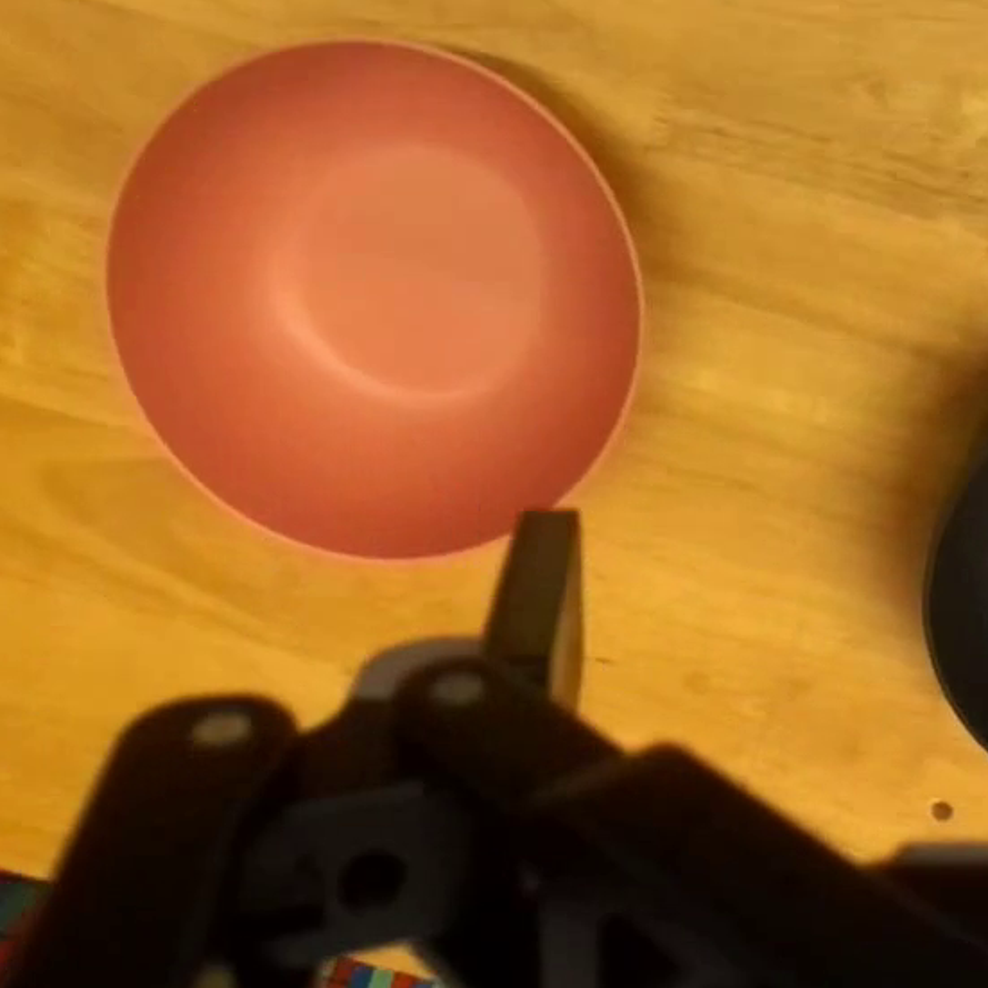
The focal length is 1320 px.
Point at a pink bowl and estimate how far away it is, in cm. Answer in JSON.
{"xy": [373, 278], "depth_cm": 46.9}
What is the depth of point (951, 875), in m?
0.096
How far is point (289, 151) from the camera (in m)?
0.442
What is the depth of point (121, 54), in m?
0.452
